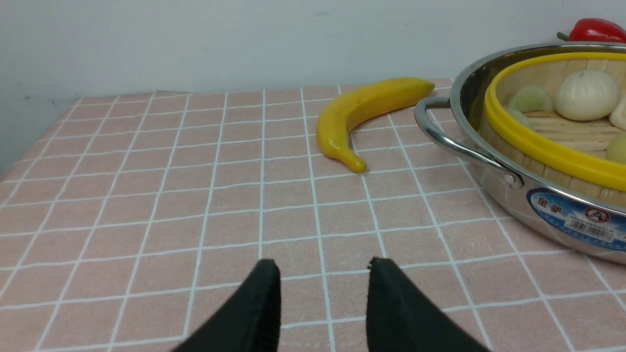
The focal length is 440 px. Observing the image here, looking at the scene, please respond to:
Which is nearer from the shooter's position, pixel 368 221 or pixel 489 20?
pixel 368 221

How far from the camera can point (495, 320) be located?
0.252m

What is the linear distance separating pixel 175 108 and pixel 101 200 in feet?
0.485

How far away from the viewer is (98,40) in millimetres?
458

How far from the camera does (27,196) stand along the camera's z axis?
35.8cm

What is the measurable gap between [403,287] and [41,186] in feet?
1.200

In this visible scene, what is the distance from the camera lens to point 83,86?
48.9 centimetres

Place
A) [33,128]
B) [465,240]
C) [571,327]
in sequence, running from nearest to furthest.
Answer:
[571,327] < [465,240] < [33,128]

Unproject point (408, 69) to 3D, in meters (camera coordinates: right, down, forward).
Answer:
(0.106, -0.128, 0.502)

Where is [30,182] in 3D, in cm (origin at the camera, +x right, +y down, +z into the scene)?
(-23.9, 0.1, 37.3)

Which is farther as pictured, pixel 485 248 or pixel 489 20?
pixel 489 20

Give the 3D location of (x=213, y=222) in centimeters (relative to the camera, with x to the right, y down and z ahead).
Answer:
(-7.5, 3.0, 32.5)

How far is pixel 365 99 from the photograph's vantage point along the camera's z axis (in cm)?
42.0

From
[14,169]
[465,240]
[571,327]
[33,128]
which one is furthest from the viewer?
[33,128]

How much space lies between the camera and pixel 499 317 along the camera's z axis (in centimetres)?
25.3

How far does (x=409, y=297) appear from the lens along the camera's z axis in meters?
0.093

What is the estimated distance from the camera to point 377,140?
1.316ft

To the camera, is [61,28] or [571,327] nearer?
[571,327]

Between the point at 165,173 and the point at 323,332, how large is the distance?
0.204 m

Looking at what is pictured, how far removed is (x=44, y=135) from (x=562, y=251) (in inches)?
17.96

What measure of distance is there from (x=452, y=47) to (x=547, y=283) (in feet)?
0.994

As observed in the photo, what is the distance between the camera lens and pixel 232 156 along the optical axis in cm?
39.1

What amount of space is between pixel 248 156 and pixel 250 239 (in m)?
0.103
